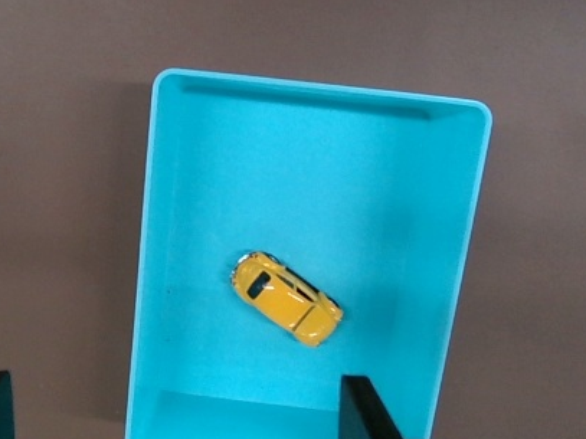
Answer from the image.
Input: How far into the scene is the turquoise bin at x=366, y=190, counting from the camera?
Output: I'd say 50.8 cm.
Input: Point to the yellow beetle car, then give the depth in centimeters.
Output: x=287, y=300, 49.3 cm
Input: Find the tape. Give the pixel, then the depth in centimeters.
Output: I can't spot any tape.
